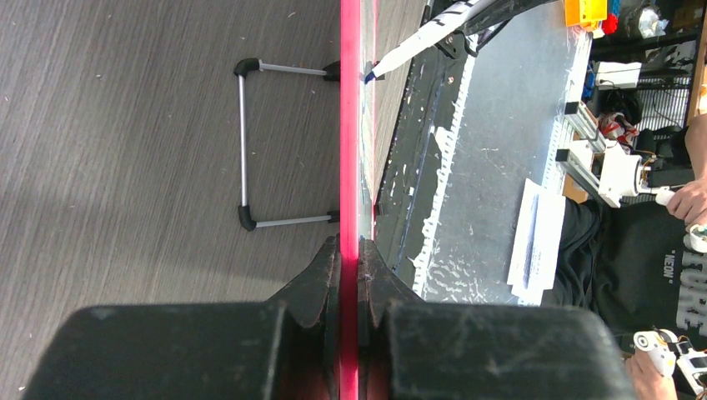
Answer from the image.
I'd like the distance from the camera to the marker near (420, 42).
17.4 cm or so.
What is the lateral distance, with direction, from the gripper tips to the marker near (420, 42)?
Something like 3.5 cm right.
